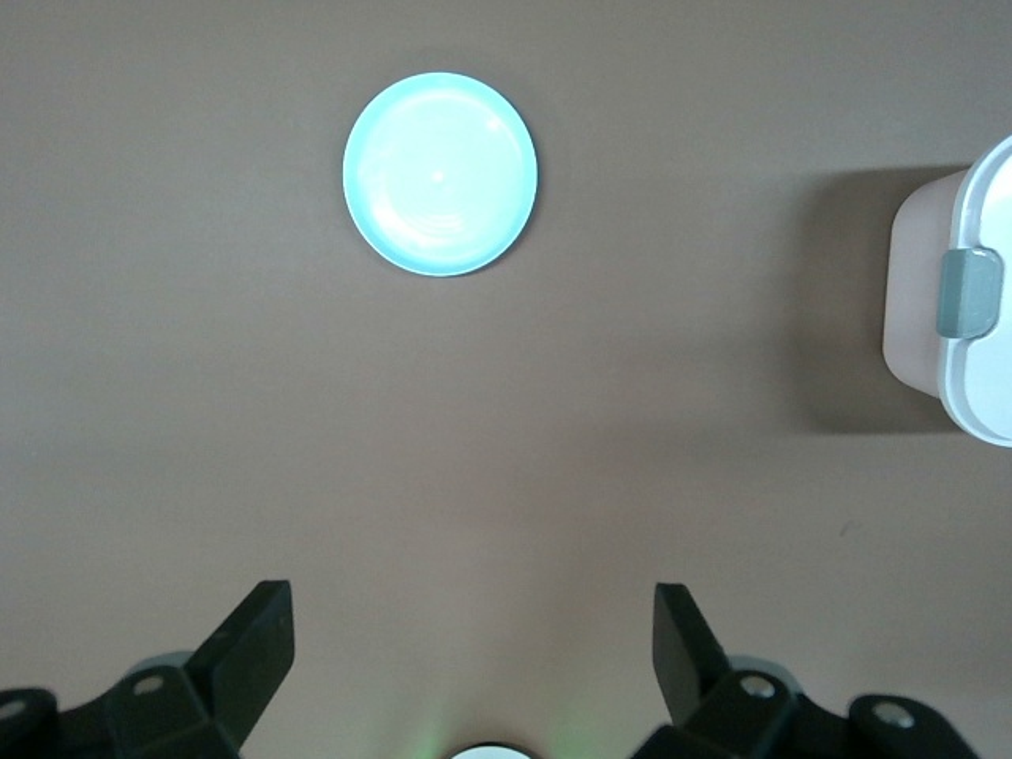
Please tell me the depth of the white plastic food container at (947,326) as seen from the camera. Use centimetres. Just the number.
45.3

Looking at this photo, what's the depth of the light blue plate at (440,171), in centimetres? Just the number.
58.6

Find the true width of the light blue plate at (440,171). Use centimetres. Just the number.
18.5

